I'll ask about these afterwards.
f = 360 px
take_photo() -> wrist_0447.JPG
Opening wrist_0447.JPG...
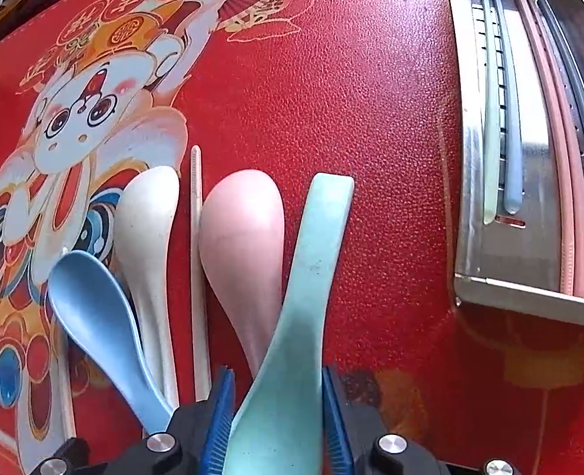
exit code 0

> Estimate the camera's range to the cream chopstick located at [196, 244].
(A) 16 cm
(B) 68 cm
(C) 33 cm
(A) 16 cm
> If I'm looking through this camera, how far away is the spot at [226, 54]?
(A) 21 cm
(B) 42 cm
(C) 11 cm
(A) 21 cm
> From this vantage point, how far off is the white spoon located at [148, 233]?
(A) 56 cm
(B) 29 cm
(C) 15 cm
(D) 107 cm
(C) 15 cm
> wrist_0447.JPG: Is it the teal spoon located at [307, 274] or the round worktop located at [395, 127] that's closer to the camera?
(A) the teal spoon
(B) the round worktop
(A) the teal spoon
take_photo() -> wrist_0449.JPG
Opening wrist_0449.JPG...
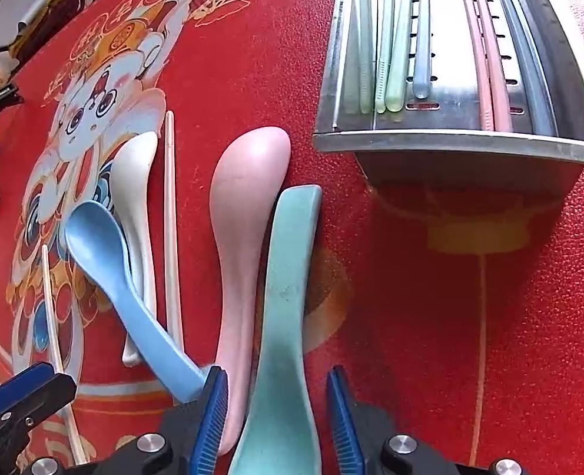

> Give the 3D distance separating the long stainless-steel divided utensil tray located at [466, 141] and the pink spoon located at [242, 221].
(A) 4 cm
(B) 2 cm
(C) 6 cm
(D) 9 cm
(D) 9 cm
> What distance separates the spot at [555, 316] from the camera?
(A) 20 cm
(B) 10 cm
(B) 10 cm
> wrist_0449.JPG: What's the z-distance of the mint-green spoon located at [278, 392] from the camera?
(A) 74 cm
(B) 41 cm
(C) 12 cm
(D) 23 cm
(C) 12 cm
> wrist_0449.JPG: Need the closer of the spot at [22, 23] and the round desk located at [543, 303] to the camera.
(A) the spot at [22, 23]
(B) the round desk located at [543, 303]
(B) the round desk located at [543, 303]
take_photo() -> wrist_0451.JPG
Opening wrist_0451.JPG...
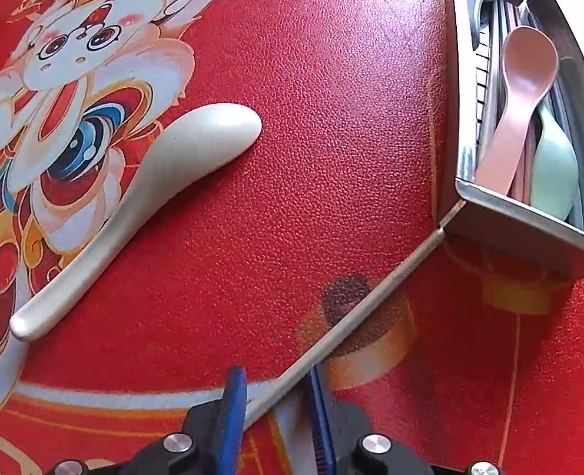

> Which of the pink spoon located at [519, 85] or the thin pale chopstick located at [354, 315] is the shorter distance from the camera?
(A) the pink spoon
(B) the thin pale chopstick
(B) the thin pale chopstick
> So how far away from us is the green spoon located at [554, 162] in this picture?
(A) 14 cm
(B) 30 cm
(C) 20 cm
(A) 14 cm
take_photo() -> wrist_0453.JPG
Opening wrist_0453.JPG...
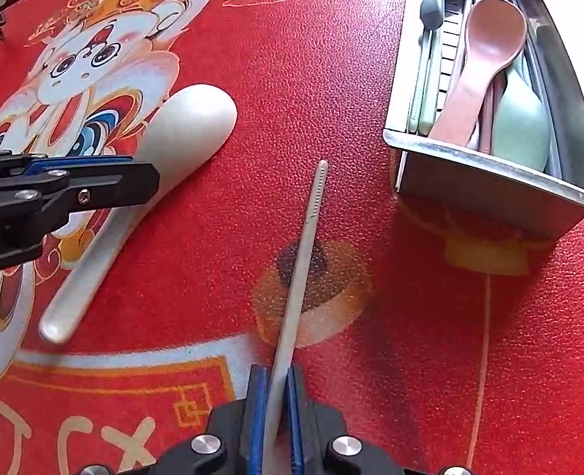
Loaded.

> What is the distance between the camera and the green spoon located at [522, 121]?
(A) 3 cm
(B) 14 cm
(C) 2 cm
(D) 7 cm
(B) 14 cm
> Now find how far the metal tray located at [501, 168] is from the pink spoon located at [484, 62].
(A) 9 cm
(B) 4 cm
(A) 9 cm
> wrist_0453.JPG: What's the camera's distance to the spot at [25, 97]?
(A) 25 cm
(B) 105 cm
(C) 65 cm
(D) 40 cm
(A) 25 cm
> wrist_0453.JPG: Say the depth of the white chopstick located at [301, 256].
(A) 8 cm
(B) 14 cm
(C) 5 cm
(B) 14 cm
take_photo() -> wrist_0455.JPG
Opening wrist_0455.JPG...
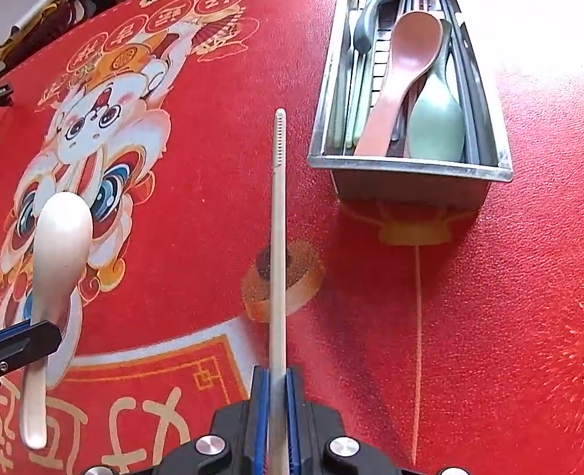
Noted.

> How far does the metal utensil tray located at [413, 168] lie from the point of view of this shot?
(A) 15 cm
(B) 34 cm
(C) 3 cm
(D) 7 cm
(A) 15 cm
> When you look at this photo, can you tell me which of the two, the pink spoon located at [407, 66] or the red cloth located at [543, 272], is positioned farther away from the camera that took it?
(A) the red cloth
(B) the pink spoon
(B) the pink spoon
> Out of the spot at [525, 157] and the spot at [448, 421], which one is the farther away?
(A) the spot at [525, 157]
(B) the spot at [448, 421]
(A) the spot at [525, 157]
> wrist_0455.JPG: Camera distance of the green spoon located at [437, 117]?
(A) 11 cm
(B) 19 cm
(B) 19 cm
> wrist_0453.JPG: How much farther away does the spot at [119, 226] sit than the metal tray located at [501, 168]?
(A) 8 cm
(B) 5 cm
(B) 5 cm
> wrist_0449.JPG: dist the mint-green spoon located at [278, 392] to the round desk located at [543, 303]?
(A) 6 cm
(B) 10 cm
(B) 10 cm
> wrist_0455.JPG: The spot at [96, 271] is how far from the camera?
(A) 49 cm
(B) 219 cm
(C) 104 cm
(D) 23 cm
(D) 23 cm
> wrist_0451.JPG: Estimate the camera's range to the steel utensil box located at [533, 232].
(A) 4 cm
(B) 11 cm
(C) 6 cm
(B) 11 cm
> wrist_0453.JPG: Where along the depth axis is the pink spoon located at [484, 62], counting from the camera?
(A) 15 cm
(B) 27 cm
(A) 15 cm
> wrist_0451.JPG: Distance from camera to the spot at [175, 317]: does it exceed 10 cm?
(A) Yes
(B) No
(A) Yes
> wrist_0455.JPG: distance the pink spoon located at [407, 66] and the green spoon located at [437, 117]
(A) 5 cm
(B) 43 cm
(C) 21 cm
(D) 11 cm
(A) 5 cm
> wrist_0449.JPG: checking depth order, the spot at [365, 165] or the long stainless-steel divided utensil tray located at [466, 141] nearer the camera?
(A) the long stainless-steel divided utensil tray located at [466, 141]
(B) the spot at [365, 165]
(A) the long stainless-steel divided utensil tray located at [466, 141]
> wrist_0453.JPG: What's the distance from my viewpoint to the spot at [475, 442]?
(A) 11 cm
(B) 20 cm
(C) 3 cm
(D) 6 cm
(A) 11 cm
